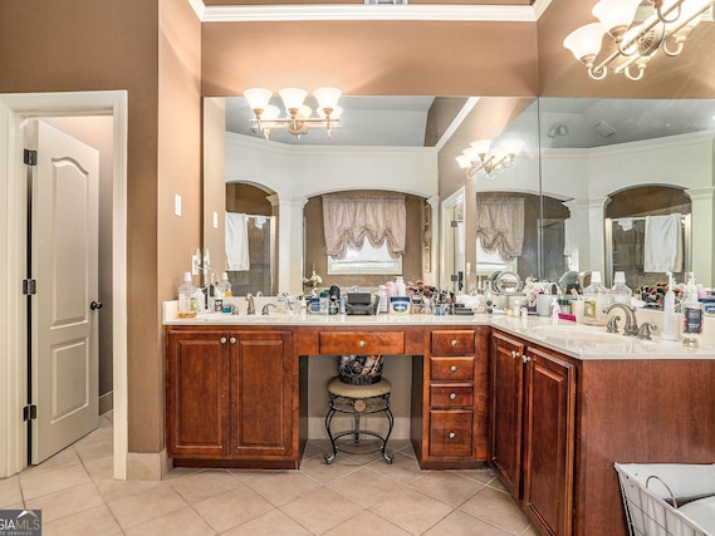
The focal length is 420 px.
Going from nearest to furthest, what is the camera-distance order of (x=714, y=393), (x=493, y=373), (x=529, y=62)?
(x=714, y=393) < (x=493, y=373) < (x=529, y=62)

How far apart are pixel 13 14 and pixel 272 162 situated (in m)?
1.59

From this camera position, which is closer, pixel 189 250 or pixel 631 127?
pixel 631 127

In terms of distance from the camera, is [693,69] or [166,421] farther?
[166,421]

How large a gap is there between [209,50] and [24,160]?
132 cm

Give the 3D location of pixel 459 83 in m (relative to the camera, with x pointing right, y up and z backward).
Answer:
(0.70, 1.27, -2.88)

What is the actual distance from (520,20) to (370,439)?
3.03 m

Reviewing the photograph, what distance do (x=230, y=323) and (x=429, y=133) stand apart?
1.84m

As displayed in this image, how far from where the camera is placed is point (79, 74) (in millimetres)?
2366

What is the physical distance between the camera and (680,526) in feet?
4.03

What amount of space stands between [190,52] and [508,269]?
2533mm

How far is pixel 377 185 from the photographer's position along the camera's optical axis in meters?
2.93

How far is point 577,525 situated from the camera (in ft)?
4.85

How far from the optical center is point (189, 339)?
92.9 inches

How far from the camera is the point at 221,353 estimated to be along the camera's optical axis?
235cm

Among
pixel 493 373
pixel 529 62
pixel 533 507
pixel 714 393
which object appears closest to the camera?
pixel 714 393

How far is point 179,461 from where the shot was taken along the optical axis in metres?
2.43

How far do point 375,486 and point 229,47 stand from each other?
2.91m

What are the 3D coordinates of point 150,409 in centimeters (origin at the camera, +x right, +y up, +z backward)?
(-114, -78, -233)

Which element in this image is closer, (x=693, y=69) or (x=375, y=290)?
(x=693, y=69)

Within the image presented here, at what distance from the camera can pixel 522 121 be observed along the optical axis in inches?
111

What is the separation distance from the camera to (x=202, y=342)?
7.72 ft

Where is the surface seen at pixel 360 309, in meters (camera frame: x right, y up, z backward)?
(0.02, -0.26, -2.61)
